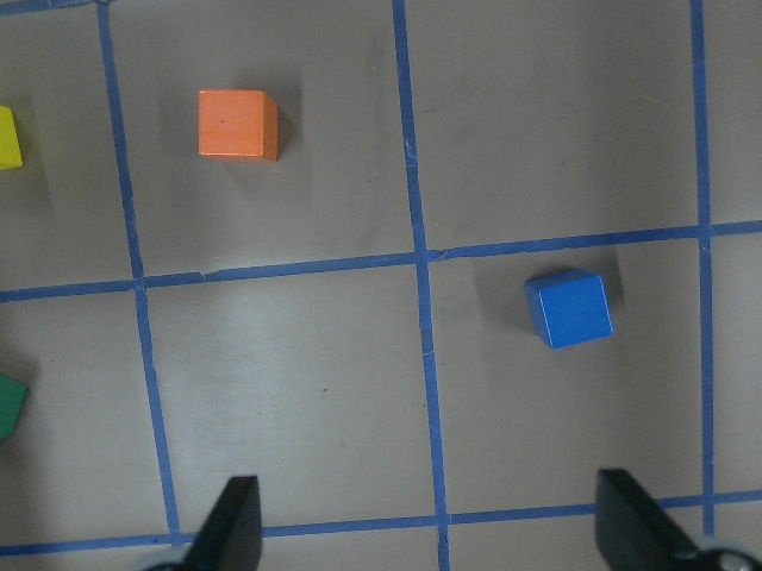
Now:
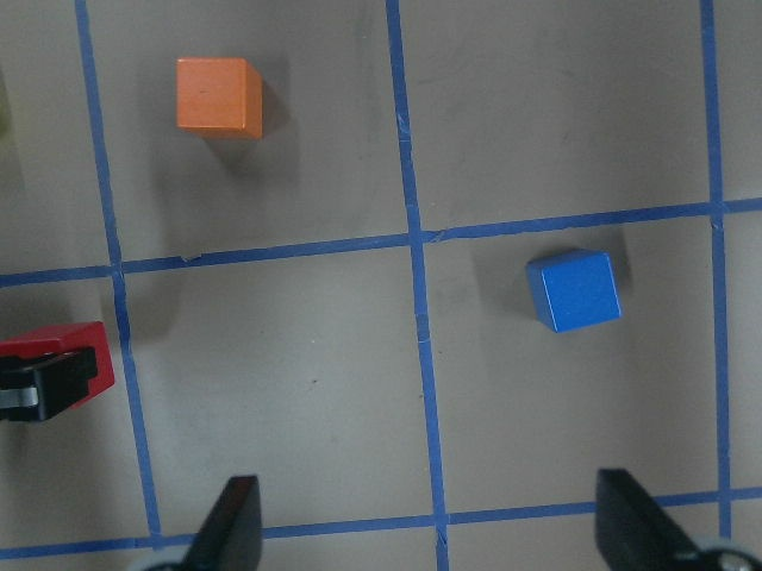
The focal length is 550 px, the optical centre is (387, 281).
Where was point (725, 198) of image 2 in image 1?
[713, 221]
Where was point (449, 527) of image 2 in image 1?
[450, 527]
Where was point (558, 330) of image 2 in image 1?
[554, 345]
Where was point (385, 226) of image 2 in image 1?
[392, 245]
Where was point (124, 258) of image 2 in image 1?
[146, 273]
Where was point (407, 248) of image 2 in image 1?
[413, 265]
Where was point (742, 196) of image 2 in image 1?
[728, 220]
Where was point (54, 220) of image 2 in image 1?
[80, 237]
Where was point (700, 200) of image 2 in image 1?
[689, 223]
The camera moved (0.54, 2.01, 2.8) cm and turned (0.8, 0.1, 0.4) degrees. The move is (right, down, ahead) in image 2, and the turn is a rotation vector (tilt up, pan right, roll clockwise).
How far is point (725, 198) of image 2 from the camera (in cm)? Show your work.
Match in image 1: (713, 221)
Lens distortion: small
With the camera's turn undone = (713, 221) rotated by (-0.8, -0.1, -0.4) degrees = (711, 227)
Disparity in y = 227 − 198 = 29 px
Pixels from centre = 227 − 281 = -54 px
Depth = (focal length × move down − pixels from centre × move ahead) ÷ disparity = (550 × 2.01 − (-54) × 2.8) ÷ 29 = (1105.5 − (-151.2)) ÷ 29 = 1256.7 ÷ 29 = 43.3 cm
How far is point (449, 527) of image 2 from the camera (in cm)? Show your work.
Match in image 1: (450, 527)
Lens distortion: small
With the camera's turn undone = (450, 527) rotated by (-0.8, -0.1, -0.4) degrees = (451, 536)
Disparity in y = 536 − 527 = 9 px, too small to triangulate
Estimated depth ≈ 46.7 cm
